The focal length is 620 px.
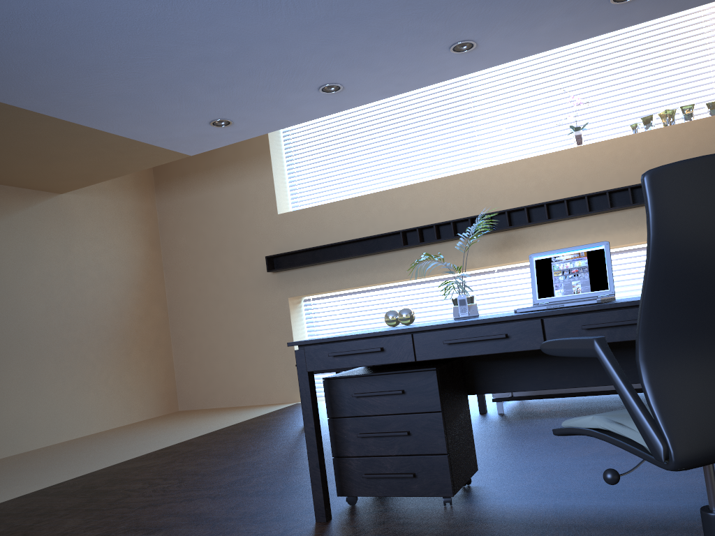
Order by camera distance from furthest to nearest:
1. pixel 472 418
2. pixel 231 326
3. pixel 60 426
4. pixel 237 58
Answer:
pixel 231 326 > pixel 60 426 > pixel 472 418 > pixel 237 58

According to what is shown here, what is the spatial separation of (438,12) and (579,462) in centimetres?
311

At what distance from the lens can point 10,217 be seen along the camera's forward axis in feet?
23.3

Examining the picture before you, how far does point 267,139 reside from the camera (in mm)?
8451

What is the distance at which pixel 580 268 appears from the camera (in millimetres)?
2966

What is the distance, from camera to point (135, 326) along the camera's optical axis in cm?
858

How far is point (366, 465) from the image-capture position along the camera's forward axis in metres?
3.14

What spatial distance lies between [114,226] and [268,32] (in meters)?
5.08

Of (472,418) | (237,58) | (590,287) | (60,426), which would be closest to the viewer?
(590,287)

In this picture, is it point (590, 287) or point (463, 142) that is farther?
point (463, 142)

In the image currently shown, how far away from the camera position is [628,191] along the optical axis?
650 cm

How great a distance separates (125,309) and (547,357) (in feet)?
21.7

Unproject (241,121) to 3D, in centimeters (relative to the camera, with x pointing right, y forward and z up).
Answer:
(-112, 600, 158)

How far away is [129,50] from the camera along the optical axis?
14.1 feet

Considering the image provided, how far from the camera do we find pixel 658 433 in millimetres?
1384

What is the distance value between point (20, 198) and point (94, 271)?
4.21ft

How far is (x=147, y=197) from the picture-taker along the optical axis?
915cm

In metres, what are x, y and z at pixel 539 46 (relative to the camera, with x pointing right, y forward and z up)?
(1.51, 5.15, 1.98)

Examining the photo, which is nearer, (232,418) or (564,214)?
(564,214)

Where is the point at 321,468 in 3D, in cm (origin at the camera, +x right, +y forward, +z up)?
(-18, 304, -91)

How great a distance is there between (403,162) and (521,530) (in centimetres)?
599

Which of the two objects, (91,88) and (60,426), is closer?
(91,88)

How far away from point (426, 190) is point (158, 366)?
4.55 meters
